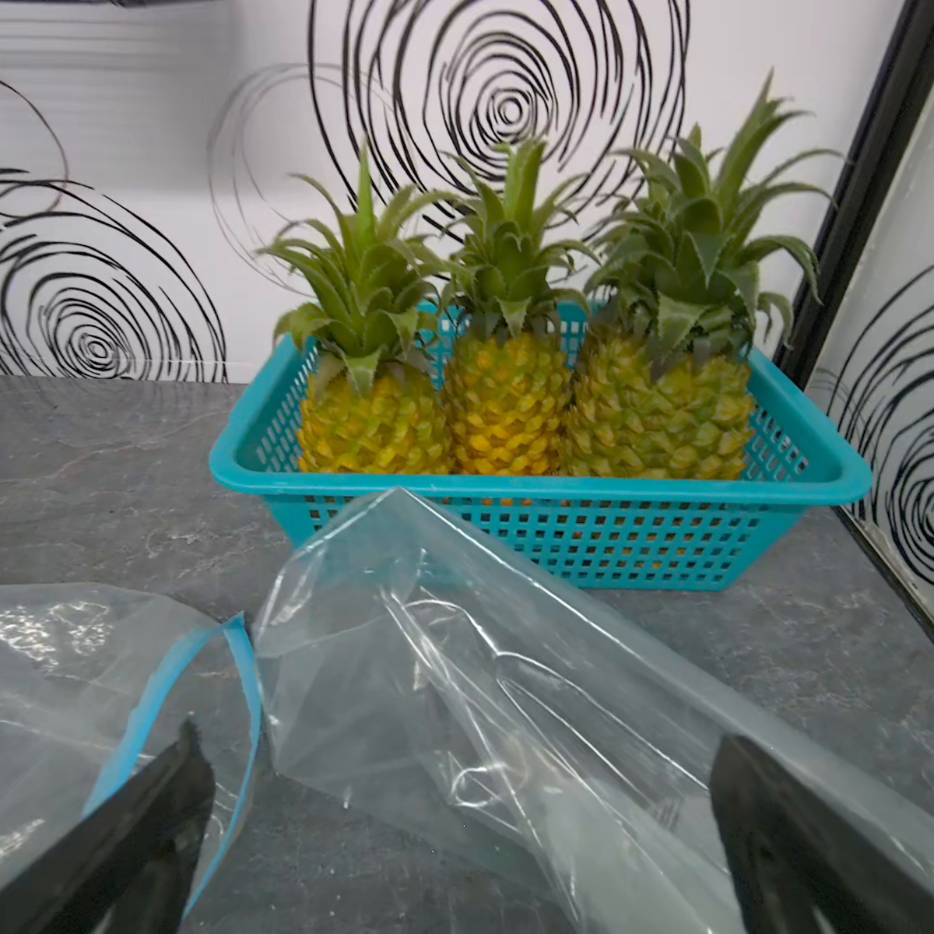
Measured against the claw, the pineapple at 657,419 lies right.
The side of the gripper that the teal basket at 610,533 is on is the right.
The forward offset of the teal basket at 610,533 from the gripper's fingertips along the gripper's pointing direction is 0.186 m.
For the fingertips to be even with the pineapple at 657,419, the arm must advance 0.197 m.
